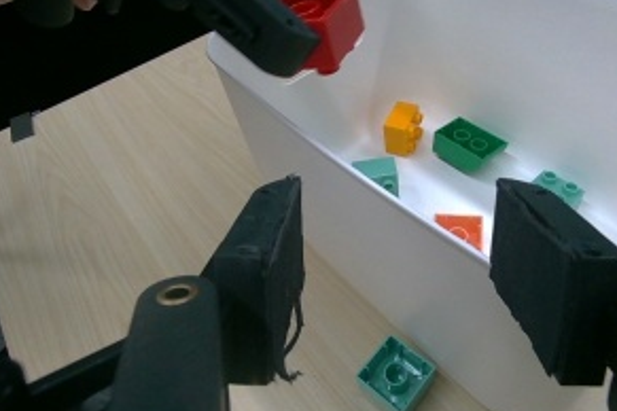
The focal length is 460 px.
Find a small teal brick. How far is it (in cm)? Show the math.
Location: (395, 376)
Endpoints: (376, 403), (415, 352)
Apparent size = √((415 - 376)² + (403 - 352)²) = 64 px
Real size ≈ 3.4 cm
Distance from the camera = focal length · real size / apparent size = 460 · 3.4 / 64 = 24.4 cm
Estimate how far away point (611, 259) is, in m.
0.067
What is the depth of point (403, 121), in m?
0.364
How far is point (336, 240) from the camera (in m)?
0.263
